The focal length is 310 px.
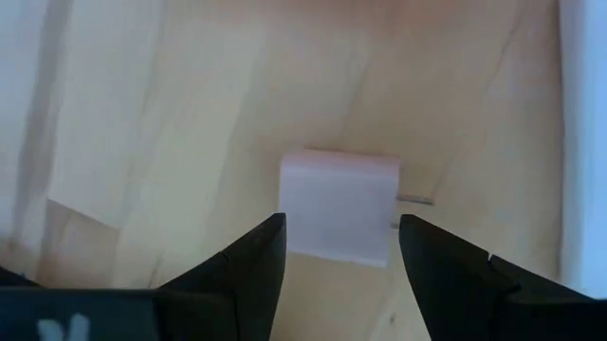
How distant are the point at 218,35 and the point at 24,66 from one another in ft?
0.359

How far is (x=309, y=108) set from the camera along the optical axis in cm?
13.7

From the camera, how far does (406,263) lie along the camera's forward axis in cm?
9.4

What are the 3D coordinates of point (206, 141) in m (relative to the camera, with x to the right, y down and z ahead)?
(-0.049, -0.016, 0.149)

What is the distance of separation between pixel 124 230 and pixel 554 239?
0.685 feet

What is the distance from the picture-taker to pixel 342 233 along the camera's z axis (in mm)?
119

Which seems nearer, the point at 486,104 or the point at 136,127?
the point at 486,104

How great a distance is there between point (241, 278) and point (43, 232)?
18.3cm

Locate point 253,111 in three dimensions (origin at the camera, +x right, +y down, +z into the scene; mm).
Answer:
(-24, -29, 142)

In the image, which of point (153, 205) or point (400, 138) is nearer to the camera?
point (400, 138)

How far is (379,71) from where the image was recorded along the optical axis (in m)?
0.129

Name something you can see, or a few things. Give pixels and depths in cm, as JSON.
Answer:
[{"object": "pale block", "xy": [339, 205], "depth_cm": 11.8}]

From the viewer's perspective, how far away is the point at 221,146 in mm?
148

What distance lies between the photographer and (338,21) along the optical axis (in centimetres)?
12.8

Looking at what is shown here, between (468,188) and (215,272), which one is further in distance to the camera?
(468,188)

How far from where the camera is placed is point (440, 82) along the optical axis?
0.413ft

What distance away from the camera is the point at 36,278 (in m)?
0.185

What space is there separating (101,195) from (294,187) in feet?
0.381
